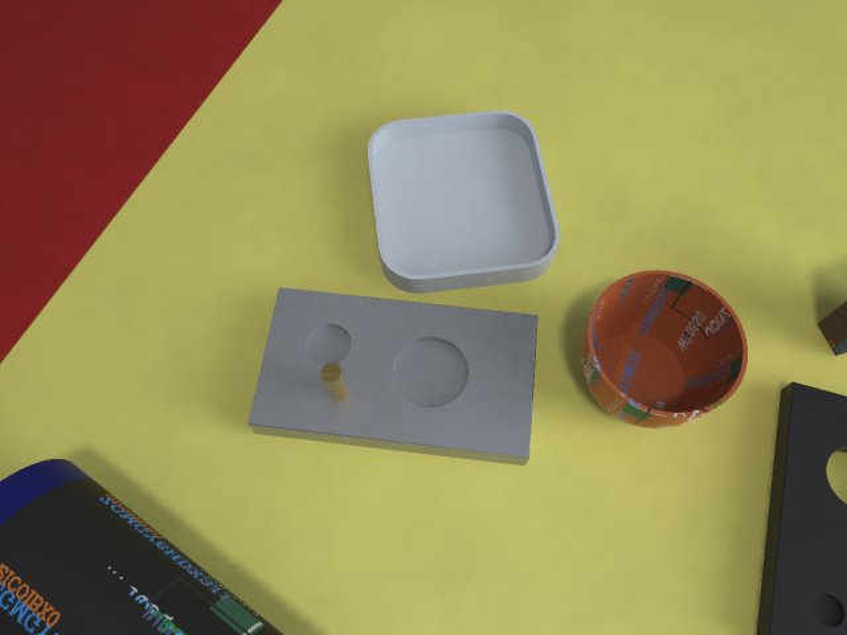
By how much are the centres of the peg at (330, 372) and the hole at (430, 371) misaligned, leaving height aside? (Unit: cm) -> 4.6
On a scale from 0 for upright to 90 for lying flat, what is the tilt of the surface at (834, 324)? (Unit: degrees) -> 0
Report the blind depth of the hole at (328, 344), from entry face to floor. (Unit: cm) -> 0.5
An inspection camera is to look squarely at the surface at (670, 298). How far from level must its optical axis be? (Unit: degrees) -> 8
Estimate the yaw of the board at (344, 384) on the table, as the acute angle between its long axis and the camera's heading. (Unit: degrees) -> 83
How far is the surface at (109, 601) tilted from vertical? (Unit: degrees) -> 73
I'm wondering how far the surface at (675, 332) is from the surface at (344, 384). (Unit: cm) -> 16.7
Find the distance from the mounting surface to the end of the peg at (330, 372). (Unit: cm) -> 2.8
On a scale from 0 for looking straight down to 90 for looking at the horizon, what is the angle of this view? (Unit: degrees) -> 24
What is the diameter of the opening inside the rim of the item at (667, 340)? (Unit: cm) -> 6.6
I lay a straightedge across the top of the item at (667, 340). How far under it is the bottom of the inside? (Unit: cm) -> 4.7
